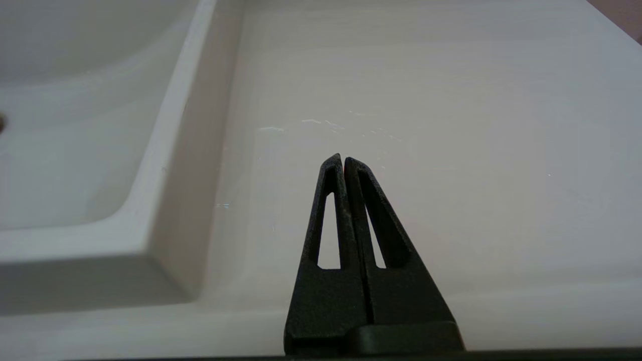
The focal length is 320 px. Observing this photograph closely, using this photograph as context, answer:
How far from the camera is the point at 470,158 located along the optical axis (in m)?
0.234

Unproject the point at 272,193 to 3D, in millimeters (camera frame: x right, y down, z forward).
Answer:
(-35, 8, 224)

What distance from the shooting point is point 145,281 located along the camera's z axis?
0.161m

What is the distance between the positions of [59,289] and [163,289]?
51 mm

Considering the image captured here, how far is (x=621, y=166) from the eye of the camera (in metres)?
0.224

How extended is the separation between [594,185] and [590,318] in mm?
95

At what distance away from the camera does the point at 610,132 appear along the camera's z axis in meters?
0.242

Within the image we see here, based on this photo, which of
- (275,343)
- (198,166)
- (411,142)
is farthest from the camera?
(411,142)

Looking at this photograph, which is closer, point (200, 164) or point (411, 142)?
point (200, 164)

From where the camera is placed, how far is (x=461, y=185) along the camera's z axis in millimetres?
221

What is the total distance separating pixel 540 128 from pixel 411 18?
0.178 m

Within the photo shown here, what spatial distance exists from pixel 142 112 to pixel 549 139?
359mm

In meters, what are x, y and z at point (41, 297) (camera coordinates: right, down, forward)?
(-0.150, 0.061, 0.171)

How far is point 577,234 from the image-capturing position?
7.76 inches

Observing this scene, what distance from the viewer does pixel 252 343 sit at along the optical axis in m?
0.170

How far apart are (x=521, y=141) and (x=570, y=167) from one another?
0.036 m

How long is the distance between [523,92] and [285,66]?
0.210m

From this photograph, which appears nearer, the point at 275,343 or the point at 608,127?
the point at 275,343

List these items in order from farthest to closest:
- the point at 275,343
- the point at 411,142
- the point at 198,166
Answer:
the point at 411,142 → the point at 198,166 → the point at 275,343

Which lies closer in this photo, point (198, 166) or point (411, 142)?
point (198, 166)

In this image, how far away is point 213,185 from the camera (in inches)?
8.73

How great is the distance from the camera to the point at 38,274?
0.492 ft

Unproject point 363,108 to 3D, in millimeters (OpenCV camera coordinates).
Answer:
(33, -60, 267)
